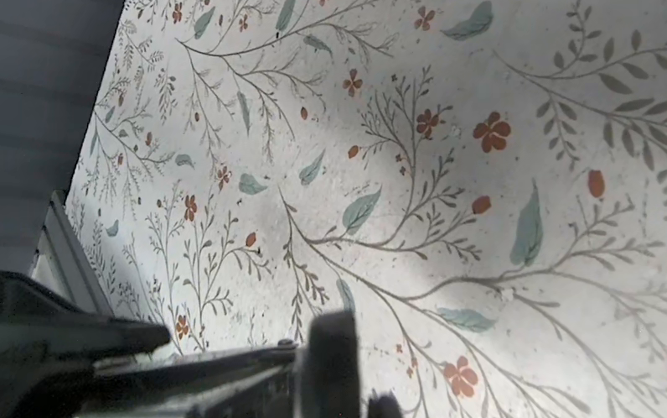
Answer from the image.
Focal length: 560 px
### Can you tell me which is farther away, pixel [44, 63] or pixel [379, 232]?
a) pixel [44, 63]
b) pixel [379, 232]
a

### Roughly how far is pixel [624, 65] from pixel [96, 93] in the actual scene?
a) 277 mm
b) 848 mm
c) 402 mm
d) 584 mm
d

### Which is nearer to us in this shot, pixel [366, 314] or pixel [96, 93]?
a) pixel [96, 93]
b) pixel [366, 314]
b

### In the actual world, pixel [379, 232] is how far from pixel [366, 314]?
a) 74 mm
b) 289 mm
c) 38 mm
d) 146 mm
c

### How far is pixel [624, 65] from where the picture was taken?
a) 294 mm
b) 200 mm
c) 136 mm
d) 92 mm
b

